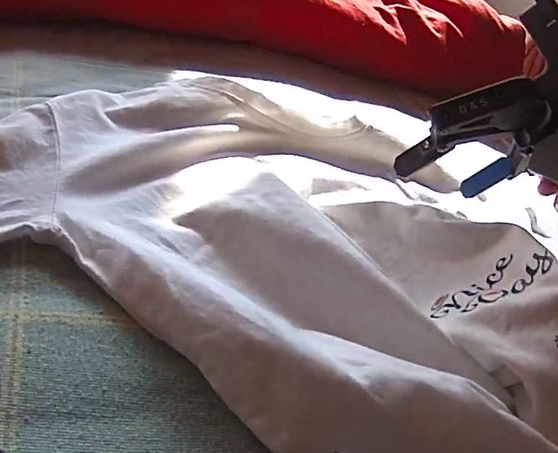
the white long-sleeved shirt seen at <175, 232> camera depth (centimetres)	32.6
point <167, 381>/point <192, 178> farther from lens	point <192, 178>
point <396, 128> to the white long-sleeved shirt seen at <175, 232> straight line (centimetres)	42.4
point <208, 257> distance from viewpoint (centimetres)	31.8
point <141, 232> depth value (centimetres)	31.0
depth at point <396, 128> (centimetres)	67.9
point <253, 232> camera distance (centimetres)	32.5
